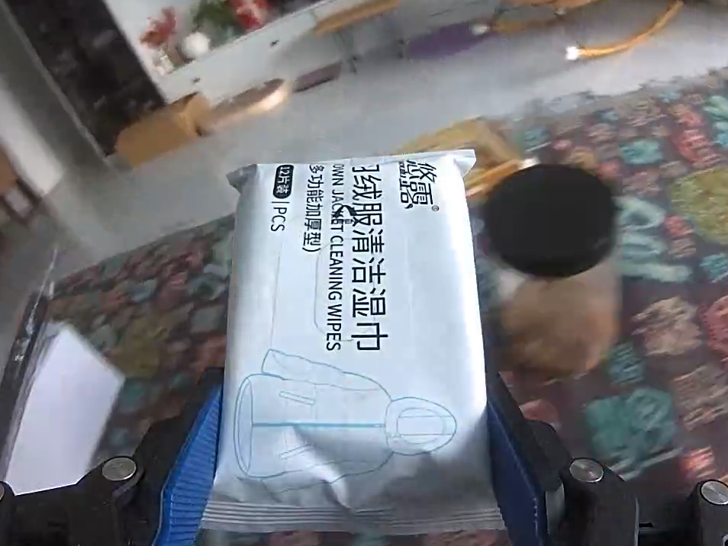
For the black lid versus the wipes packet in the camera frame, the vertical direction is up.
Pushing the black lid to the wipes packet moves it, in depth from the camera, closer
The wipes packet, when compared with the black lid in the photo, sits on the left.
